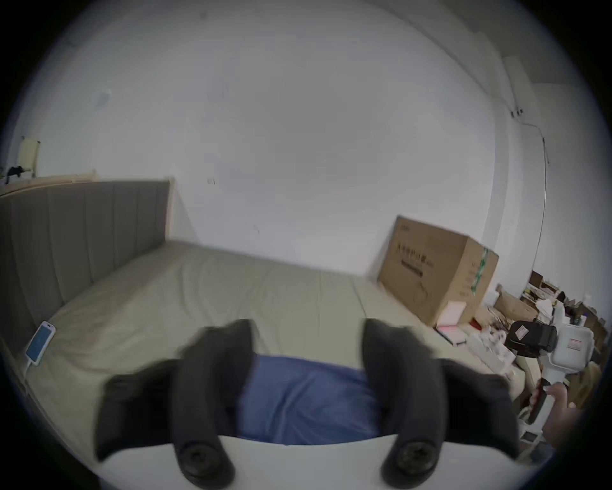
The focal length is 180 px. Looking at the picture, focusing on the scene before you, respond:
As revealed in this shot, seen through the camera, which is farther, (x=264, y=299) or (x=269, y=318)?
(x=264, y=299)

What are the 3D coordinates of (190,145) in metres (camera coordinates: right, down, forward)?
(-0.700, -0.609, 0.844)

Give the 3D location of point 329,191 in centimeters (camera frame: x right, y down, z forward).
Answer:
(14.5, -33.3, 108.3)

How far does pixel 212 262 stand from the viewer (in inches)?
33.57

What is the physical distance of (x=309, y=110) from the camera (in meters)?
0.905

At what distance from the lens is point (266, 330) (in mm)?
515

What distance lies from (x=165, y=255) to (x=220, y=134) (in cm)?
74.7

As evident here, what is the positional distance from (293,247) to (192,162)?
0.837 meters

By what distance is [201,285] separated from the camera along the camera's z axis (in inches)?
24.75

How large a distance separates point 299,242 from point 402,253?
2.262ft

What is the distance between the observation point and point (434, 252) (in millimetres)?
839

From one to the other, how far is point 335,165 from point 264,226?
574 mm

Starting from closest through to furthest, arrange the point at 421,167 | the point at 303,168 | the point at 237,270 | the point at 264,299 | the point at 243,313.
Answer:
the point at 243,313, the point at 264,299, the point at 237,270, the point at 303,168, the point at 421,167

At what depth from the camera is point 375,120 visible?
980mm

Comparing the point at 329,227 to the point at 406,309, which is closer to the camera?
the point at 406,309

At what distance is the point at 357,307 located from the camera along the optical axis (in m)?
0.812

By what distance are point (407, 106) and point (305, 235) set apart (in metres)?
1.273

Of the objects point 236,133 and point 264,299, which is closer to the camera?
point 264,299

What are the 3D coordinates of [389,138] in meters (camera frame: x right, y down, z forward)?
(0.580, -0.744, 1.035)

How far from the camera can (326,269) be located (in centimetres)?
121.9

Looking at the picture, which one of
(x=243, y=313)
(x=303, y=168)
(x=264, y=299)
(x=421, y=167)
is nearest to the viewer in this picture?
(x=243, y=313)

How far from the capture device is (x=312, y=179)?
1044 millimetres

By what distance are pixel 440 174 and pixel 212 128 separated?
171.9 centimetres
